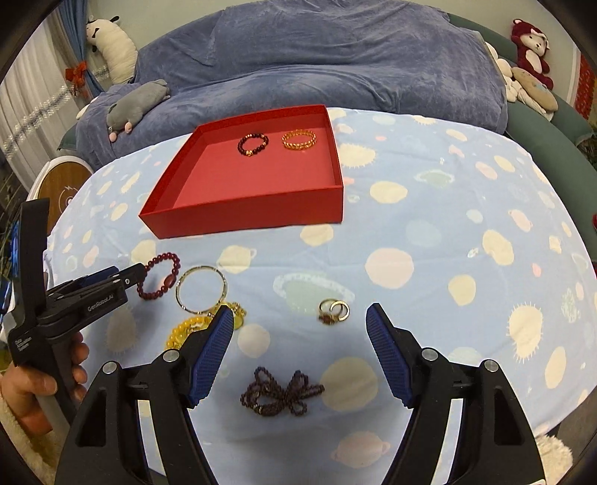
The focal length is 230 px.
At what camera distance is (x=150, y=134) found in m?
0.80

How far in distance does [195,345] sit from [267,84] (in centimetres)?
98.2

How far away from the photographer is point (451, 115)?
67.2 centimetres

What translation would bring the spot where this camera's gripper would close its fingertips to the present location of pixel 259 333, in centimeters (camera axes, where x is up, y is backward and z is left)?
(-3.5, -6.1, 3.6)

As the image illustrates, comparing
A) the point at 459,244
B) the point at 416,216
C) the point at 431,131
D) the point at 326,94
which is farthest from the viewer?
the point at 326,94

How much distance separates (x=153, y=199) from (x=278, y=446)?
30.8cm

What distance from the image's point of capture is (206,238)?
25.7 centimetres

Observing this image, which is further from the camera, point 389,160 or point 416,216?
point 389,160

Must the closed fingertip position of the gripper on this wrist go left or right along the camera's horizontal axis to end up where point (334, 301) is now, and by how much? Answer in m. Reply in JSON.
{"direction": "right", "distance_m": 0.030}

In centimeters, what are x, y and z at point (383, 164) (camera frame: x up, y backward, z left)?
(12.2, -29.7, -11.8)

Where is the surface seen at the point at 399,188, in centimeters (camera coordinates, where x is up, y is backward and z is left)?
(7.9, -26.6, -12.6)

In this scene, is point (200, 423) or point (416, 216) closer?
point (200, 423)

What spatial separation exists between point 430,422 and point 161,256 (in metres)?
0.30

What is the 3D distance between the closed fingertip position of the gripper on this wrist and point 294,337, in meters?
0.07

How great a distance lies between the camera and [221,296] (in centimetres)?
21.4

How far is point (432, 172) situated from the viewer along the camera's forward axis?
280 millimetres

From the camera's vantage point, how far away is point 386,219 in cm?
24.2

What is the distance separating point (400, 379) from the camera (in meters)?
0.07

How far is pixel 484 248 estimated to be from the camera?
0.662 feet

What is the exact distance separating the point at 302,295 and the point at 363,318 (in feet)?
0.19

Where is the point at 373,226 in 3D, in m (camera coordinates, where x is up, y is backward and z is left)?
(0.026, -0.238, -0.078)

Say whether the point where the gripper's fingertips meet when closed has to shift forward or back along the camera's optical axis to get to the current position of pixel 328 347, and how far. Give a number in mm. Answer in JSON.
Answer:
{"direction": "forward", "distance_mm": 46}

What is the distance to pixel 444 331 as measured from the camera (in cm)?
16.4

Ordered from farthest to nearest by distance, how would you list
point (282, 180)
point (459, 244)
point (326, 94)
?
point (326, 94) → point (282, 180) → point (459, 244)

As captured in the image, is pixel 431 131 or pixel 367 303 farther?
pixel 431 131

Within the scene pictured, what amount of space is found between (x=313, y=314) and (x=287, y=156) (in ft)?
0.81

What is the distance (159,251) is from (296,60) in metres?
1.15
